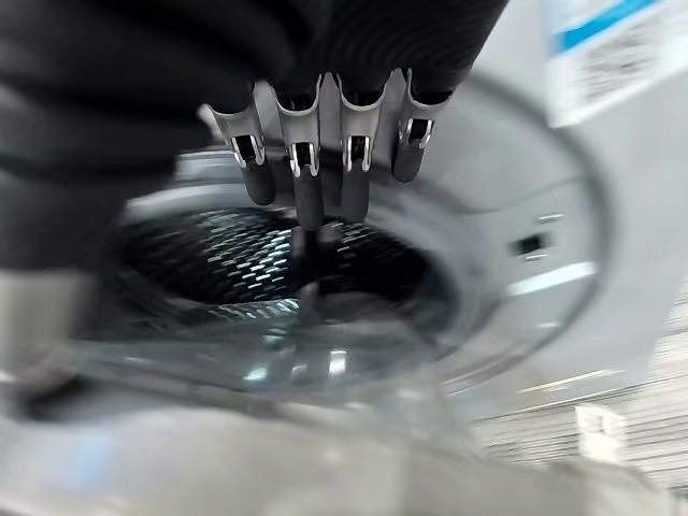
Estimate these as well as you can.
Check which of point [633, 304] and point [52, 491] is farther from the camera.
[A] point [52, 491]
[B] point [633, 304]
B
Check which of point [60, 231] and point [106, 320] is farther from the camera.
[A] point [106, 320]
[B] point [60, 231]
A
Check which of point [123, 230] and point [377, 29] is farther from the camera.
[A] point [123, 230]
[B] point [377, 29]
A
Quick one: depth of point [259, 363]?
[A] 467 mm
[B] 217 mm
B
